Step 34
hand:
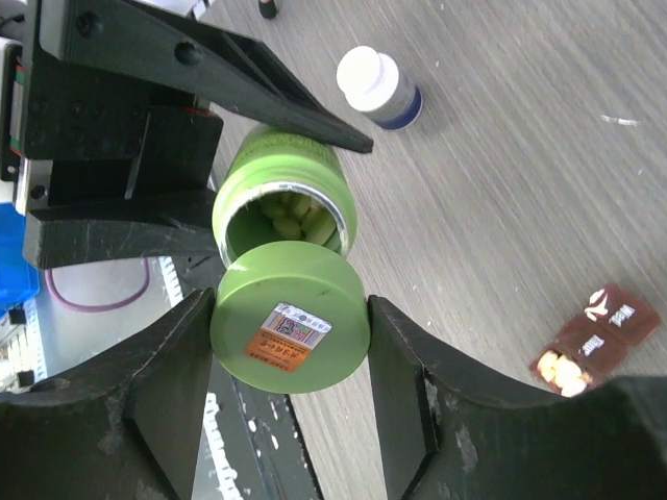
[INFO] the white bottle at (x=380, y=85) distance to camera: 37.4 centimeters.
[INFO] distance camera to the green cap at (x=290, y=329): 13.2 centimeters.
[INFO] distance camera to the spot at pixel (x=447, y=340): 40.0 centimeters.
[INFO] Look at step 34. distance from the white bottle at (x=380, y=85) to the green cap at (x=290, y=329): 29.4 centimeters.
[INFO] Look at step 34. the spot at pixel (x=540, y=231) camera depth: 37.3 centimeters.
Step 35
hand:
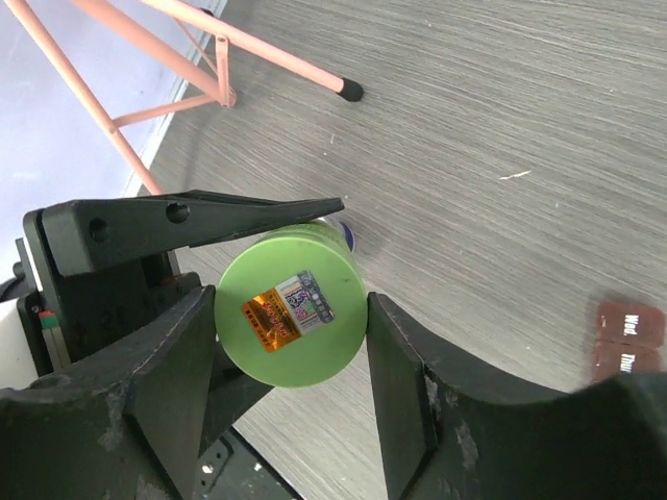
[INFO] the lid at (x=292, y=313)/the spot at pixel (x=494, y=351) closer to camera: The lid at (x=292, y=313).
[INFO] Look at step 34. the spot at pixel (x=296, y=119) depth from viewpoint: 17.2 centimeters.
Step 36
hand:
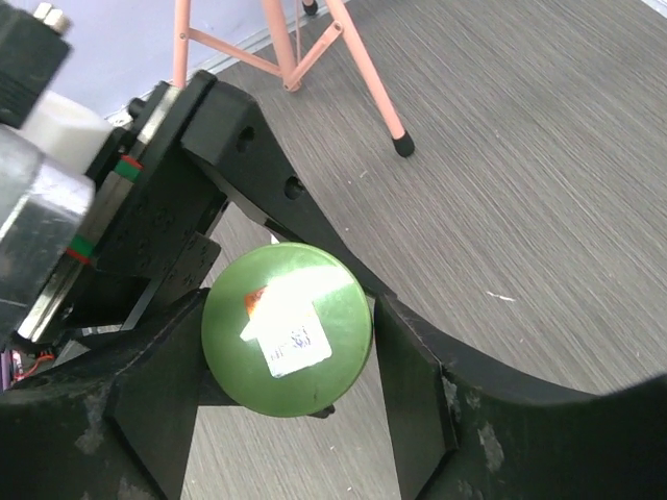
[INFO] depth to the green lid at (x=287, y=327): 12.5 centimeters.
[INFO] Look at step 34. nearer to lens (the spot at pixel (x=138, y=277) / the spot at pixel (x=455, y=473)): The spot at pixel (x=455, y=473).
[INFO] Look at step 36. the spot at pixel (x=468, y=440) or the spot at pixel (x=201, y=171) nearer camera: The spot at pixel (x=468, y=440).
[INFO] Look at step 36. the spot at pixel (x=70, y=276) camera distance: 11.6 centimeters.
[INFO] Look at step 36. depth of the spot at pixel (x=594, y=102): 48.7 centimeters.
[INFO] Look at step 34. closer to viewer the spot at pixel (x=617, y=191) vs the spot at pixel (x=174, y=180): The spot at pixel (x=174, y=180).
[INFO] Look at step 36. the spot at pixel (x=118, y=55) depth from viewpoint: 58.7 centimeters.
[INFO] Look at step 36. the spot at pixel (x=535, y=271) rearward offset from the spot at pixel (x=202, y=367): 29.1 centimeters.
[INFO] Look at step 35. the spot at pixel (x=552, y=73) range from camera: 39.9 centimeters.
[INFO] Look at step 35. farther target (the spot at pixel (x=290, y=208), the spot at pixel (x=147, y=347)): The spot at pixel (x=290, y=208).
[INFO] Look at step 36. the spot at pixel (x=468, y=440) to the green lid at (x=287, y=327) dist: 6.4 centimeters.
